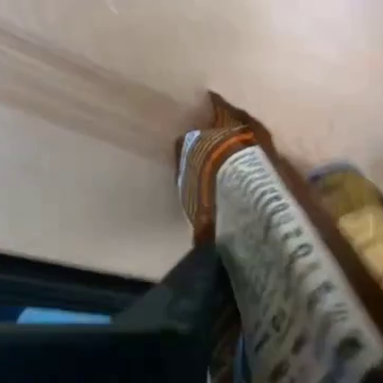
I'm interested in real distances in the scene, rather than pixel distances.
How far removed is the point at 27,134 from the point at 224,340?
0.310ft

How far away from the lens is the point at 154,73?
0.389 ft

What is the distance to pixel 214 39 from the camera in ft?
0.38

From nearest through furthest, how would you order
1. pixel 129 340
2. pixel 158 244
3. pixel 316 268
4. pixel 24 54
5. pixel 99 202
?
pixel 129 340 < pixel 316 268 < pixel 24 54 < pixel 99 202 < pixel 158 244

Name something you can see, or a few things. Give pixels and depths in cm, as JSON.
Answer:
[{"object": "brown-orange packet", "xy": [281, 256], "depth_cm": 6.5}]

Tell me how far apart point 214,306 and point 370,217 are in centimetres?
8.2

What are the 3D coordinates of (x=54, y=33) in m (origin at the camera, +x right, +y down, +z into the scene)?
(-0.041, -0.048, 0.106)

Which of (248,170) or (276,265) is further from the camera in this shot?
(248,170)

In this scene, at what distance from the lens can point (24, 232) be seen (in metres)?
0.15

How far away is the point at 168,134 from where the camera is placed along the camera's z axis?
13.3 cm

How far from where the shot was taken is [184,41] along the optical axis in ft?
0.38

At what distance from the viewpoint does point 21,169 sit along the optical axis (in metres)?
0.13

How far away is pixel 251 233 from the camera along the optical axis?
0.245 feet

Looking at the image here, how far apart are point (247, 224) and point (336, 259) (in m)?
0.02

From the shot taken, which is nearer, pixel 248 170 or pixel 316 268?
pixel 316 268

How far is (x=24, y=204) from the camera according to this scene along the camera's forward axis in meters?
0.14

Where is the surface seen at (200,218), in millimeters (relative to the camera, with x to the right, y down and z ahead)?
(3, 8, 107)

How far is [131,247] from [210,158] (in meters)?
0.08
